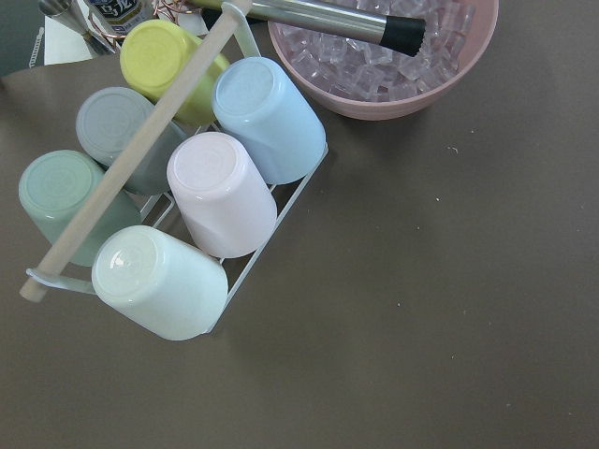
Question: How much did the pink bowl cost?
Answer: The photo can't show that.

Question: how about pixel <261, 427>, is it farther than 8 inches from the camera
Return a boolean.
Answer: True

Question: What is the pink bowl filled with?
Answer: The pink bowl has clear, ice-like cubes in it.

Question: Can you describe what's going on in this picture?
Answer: A wire rack with a wooden handle holds six upside-down cups in soft colours on a dark greyish-brown surface. Behind it, a metal rod with a black tip lies across a pink bowl of clear cubes, and a few other items are partly visible in the top left corner. The rest of the surface is mostly empty apart from some small specks.

